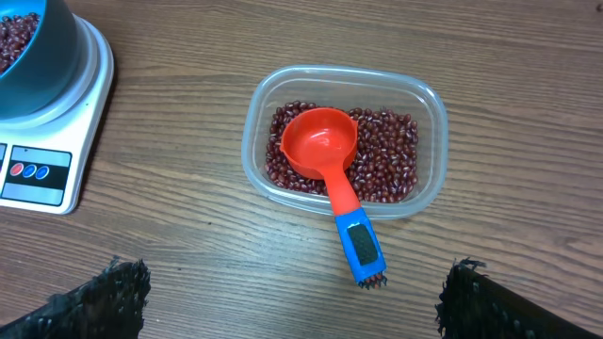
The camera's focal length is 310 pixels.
How far should I advance the hand so its fingertips are level with the scale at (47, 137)? A rough figure will do. Tell me briefly.
Answer:
Something like 224 millimeters.
Do I correct left or right to get aligned with the scale? Answer in a sentence.
Answer:
For the scale, it's left.
How far past the fingertips, in the pointing direction, is the bowl at (342, 88)? A rough figure will do. Tell me briefly.
Answer:
Estimated 202 millimeters.
